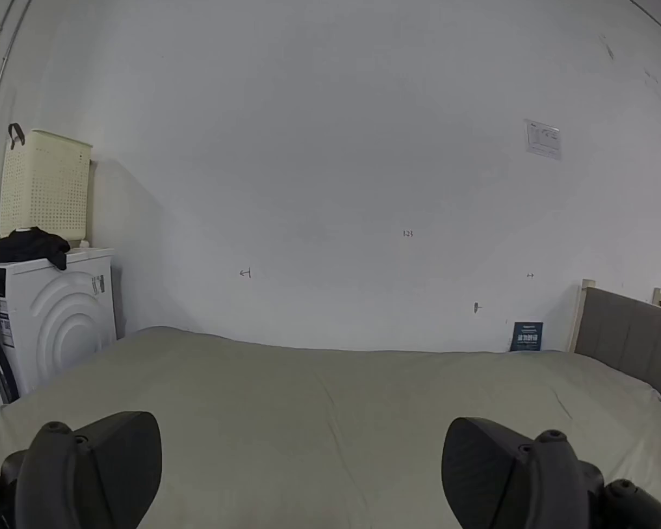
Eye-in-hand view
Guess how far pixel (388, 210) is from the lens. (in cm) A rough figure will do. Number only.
119
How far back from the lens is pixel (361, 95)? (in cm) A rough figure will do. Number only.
114
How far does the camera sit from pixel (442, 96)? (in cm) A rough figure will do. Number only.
114
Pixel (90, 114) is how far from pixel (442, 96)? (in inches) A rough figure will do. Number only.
67
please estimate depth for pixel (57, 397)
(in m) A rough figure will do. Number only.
0.53
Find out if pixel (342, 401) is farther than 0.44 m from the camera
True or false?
True.
